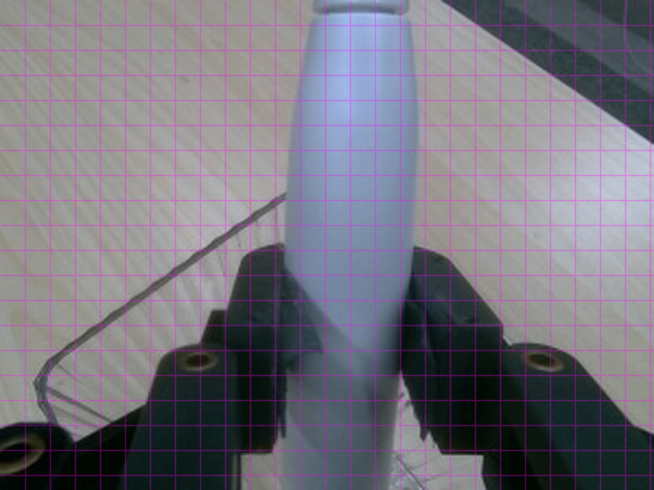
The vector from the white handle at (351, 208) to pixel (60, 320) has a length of 0.189 m.
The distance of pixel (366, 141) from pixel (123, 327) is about 0.177 m.
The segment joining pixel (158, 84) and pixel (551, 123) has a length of 0.257 m.
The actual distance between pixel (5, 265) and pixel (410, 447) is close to 0.211 m.
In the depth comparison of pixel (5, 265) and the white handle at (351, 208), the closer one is the white handle at (351, 208).
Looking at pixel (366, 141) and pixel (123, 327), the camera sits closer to pixel (366, 141).
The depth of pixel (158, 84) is 0.302 m.
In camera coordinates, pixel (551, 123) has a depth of 0.319 m.
